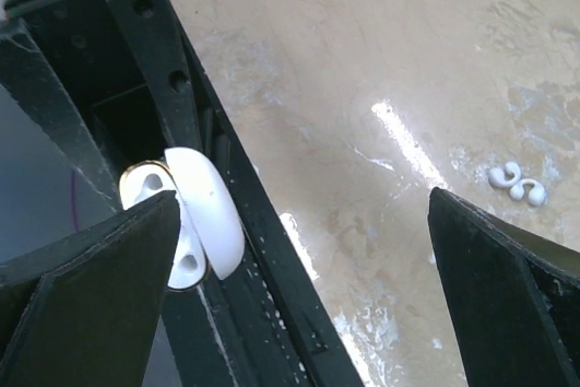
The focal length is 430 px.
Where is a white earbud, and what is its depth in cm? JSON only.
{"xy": [498, 175], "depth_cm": 38.1}
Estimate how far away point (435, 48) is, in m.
0.464
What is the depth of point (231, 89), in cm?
52.3
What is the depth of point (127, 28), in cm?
16.9
